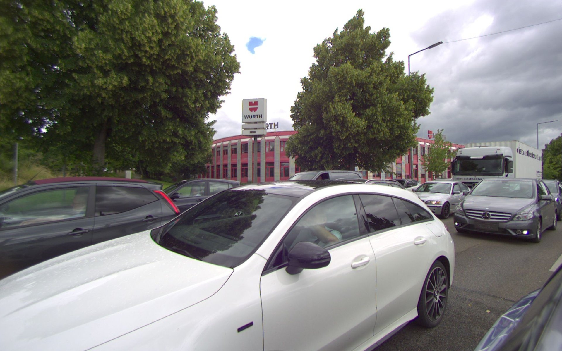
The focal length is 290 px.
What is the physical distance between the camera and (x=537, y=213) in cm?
671

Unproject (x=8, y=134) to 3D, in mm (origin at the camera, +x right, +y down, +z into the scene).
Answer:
(-9453, -1263, 10234)

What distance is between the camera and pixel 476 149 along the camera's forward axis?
16057 millimetres

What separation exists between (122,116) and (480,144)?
19257 mm

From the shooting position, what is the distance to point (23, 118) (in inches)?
438

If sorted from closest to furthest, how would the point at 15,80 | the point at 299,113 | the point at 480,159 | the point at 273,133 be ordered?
the point at 15,80 → the point at 480,159 → the point at 299,113 → the point at 273,133

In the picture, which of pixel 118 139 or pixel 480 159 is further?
pixel 480 159

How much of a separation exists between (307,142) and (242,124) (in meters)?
9.69

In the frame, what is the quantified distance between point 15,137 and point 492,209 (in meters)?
15.0

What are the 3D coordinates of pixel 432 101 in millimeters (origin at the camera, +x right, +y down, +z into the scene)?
(9642, -4251, 18022)

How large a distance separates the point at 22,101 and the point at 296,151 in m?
14.6

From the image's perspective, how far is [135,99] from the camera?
9.20 m

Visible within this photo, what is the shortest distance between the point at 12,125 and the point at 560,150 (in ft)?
256

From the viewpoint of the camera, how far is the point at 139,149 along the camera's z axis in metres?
12.6

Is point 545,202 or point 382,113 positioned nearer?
point 545,202

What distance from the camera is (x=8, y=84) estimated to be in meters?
7.92

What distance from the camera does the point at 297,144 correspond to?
18.5 meters

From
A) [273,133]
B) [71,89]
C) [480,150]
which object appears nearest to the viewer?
[71,89]

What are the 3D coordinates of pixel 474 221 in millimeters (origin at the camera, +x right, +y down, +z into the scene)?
(4986, 1206, 7341)

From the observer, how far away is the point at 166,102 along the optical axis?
10.6 m

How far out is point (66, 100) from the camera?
31.1ft

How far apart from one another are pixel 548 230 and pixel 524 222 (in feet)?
8.99

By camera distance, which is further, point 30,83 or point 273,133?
point 273,133
